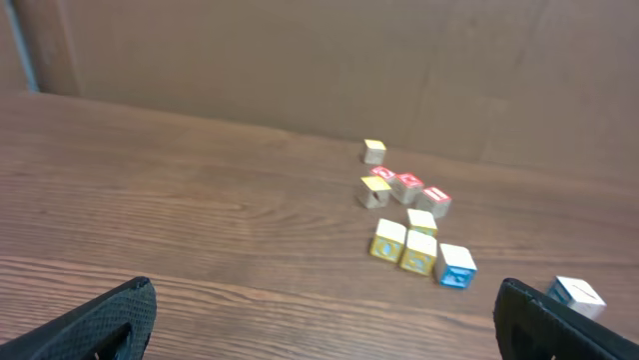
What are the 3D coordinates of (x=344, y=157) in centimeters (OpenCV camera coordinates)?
(4.0, -3.9, 54.8)

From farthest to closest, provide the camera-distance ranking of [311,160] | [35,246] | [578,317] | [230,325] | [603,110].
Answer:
[603,110] > [311,160] > [35,246] > [230,325] > [578,317]

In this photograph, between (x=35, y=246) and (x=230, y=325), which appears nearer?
(x=230, y=325)

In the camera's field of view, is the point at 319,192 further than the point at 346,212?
Yes

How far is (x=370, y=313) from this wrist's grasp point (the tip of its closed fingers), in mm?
217

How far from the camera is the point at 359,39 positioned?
0.538 meters

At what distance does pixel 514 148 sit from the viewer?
619 millimetres

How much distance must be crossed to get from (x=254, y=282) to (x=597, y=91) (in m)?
0.651

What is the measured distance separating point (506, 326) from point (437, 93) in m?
0.551

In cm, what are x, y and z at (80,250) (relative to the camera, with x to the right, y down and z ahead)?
(-22.5, 6.5, 30.0)

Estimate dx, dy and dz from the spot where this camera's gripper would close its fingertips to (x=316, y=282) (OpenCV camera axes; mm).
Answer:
(-4, 64, 215)

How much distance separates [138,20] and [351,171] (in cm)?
45.1

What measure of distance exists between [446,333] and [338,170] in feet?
0.923

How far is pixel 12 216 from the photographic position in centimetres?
32.3

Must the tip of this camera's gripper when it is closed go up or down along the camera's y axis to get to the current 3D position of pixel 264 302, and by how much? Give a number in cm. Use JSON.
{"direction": "down", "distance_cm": 7.2}

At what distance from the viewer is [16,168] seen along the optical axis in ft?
1.279

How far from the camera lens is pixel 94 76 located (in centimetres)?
61.7

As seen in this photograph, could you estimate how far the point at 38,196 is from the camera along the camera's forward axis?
0.354 meters

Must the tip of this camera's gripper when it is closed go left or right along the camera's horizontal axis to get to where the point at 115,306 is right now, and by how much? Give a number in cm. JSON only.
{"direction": "left", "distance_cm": 4.6}

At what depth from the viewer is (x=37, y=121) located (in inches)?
19.57

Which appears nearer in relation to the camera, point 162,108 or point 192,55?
point 192,55

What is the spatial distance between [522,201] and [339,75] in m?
0.365

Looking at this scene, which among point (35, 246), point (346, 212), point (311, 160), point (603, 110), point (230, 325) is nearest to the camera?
point (230, 325)

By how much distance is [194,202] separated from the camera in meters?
0.386

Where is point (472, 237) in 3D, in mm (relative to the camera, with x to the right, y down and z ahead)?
(191, 72, 409)

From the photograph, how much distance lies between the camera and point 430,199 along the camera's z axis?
0.422 metres
